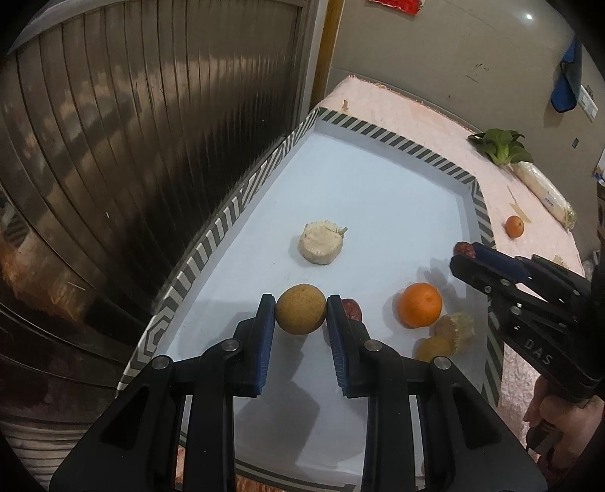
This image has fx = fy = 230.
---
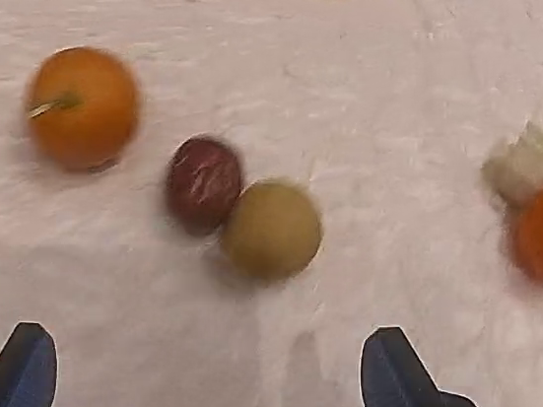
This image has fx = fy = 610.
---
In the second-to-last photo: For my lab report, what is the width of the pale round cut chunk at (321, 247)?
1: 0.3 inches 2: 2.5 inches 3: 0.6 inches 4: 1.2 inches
4
